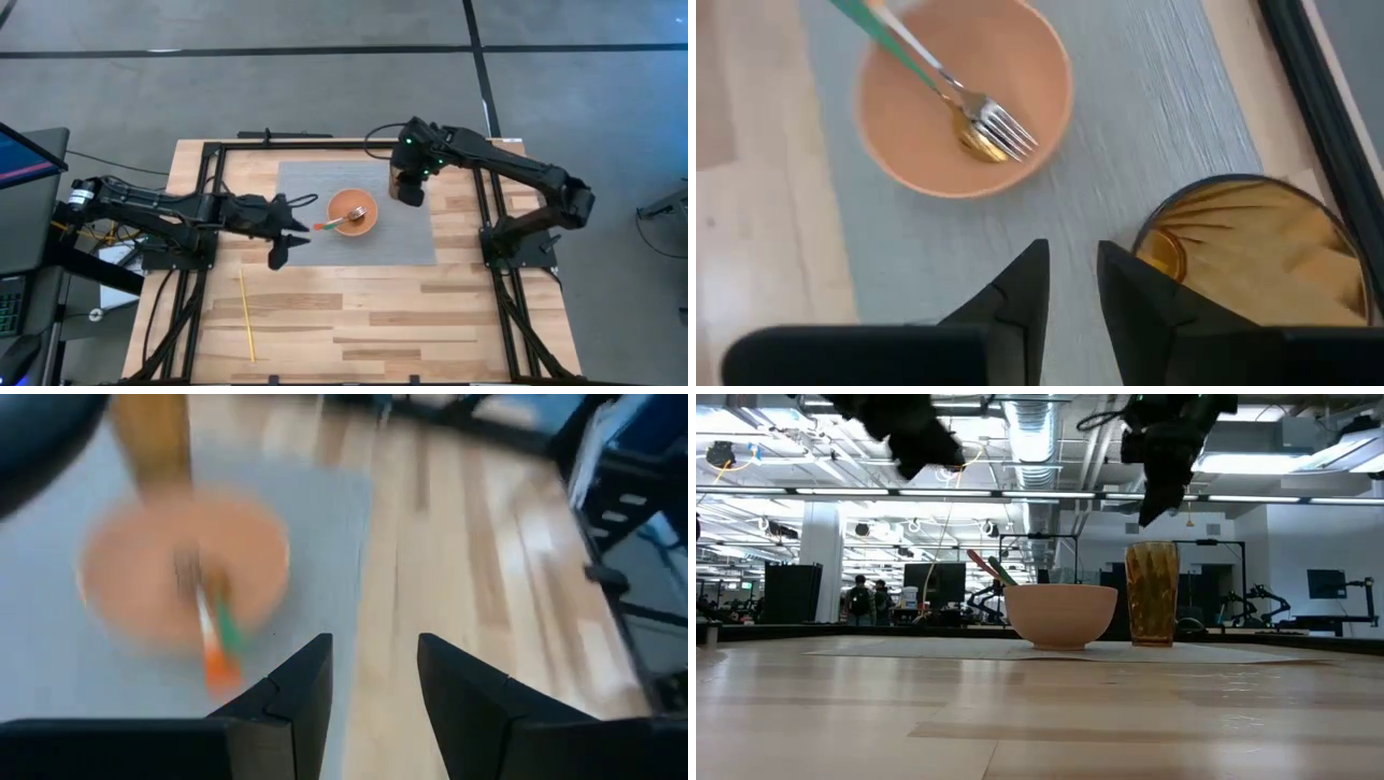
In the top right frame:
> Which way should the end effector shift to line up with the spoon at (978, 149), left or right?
left
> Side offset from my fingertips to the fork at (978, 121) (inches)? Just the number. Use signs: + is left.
2.5
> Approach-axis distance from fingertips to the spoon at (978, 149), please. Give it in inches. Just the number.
7.6
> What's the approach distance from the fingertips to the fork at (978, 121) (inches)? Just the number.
7.7
